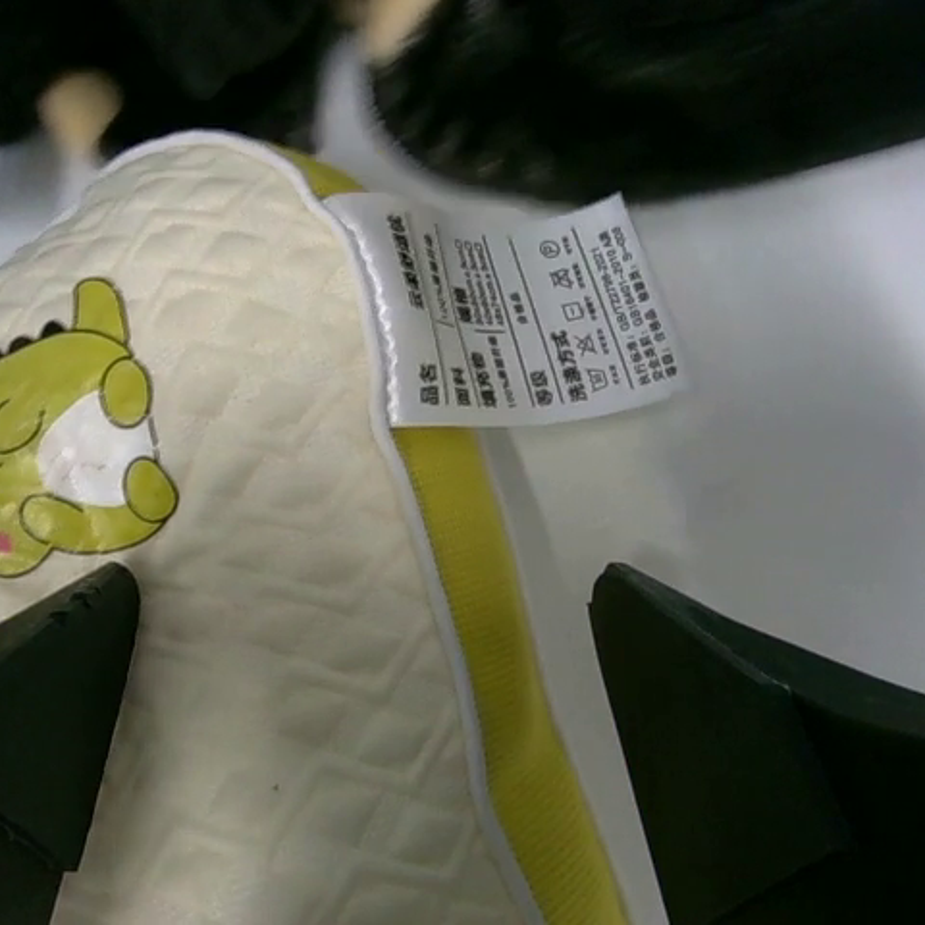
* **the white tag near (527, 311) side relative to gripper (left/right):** Right
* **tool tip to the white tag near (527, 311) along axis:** 7.1 cm
